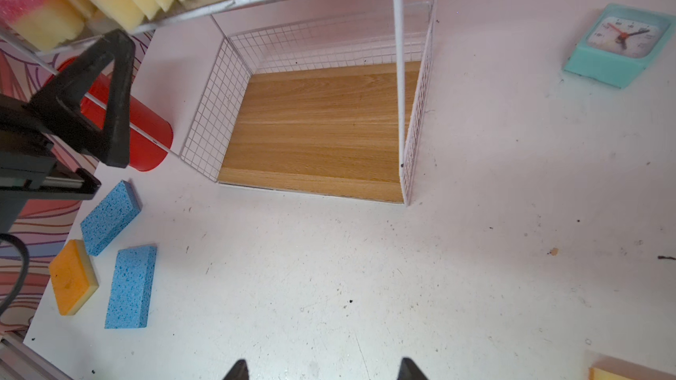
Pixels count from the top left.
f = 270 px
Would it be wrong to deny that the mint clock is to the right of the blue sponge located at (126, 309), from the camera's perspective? yes
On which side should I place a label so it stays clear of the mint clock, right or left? left
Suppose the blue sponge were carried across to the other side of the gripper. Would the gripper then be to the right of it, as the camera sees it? no
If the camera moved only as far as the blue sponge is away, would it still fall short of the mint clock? no
